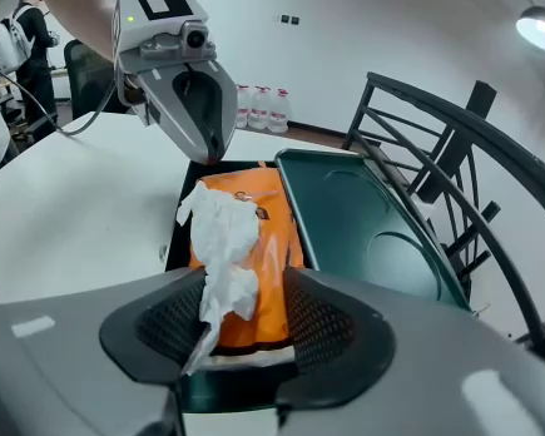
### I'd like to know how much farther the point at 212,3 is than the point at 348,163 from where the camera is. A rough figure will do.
105 cm.

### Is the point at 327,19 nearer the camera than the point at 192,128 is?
Nope.

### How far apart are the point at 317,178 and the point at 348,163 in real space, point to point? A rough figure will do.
7 cm.

